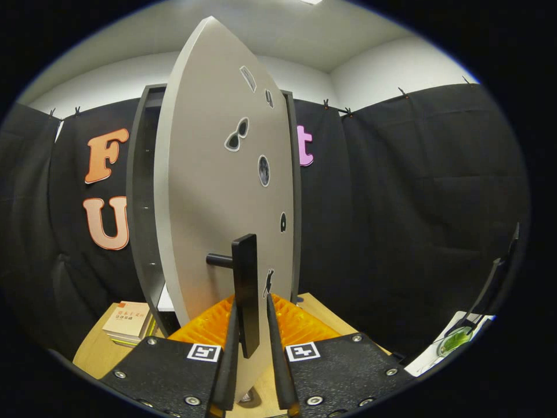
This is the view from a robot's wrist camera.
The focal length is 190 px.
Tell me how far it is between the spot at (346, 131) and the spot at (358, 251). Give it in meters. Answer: 0.867 meters.
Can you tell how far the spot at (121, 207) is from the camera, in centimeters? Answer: 61.7 centimeters.
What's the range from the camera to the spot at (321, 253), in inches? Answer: 39.6 inches.
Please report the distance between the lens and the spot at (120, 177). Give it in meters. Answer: 0.609 meters.
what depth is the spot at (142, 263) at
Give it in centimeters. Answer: 30.6 centimeters.
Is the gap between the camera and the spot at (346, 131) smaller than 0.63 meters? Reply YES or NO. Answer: NO.
